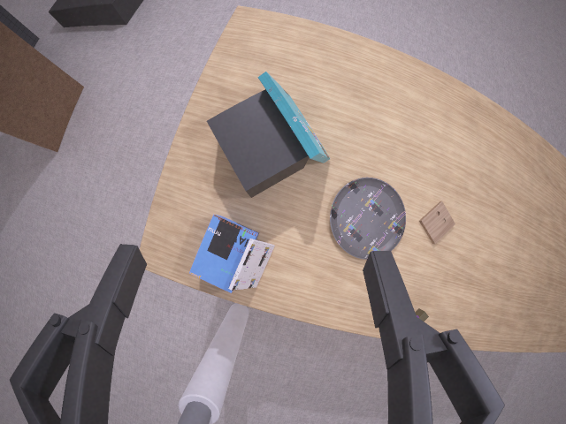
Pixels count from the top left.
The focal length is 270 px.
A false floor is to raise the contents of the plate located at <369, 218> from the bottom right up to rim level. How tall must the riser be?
About 0.4 in.

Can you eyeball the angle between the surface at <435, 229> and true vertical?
About 90 deg.

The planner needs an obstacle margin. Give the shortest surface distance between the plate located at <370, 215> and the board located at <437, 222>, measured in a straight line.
About 1.4 in.

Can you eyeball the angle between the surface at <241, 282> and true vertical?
About 23 deg.

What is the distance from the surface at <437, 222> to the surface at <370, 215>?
About 5.7 in.

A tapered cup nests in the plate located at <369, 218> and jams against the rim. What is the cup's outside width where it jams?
About 5.8 in.

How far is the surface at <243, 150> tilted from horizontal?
About 0 deg.

